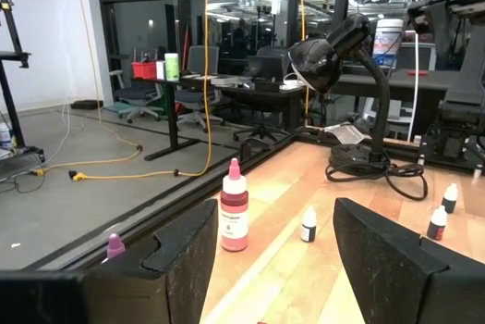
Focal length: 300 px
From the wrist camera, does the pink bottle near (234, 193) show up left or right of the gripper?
Hmm, left.
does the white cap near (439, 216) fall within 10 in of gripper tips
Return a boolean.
false
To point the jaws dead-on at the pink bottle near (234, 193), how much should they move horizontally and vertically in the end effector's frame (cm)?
The gripper should go 3.2 cm left and 10.3 cm down.
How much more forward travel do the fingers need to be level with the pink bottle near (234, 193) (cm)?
22.3 cm.
